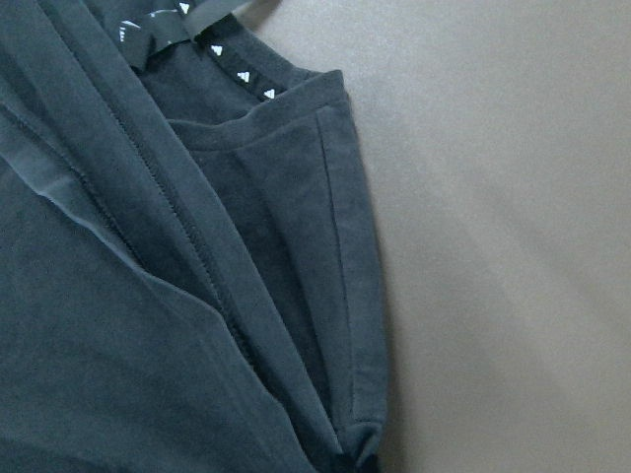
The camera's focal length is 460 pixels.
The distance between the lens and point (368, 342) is 19 cm.
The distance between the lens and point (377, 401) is 18 cm.
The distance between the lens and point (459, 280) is 19 cm.
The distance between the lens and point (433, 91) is 21 cm.
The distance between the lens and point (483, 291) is 19 cm.
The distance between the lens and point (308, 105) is 22 cm.
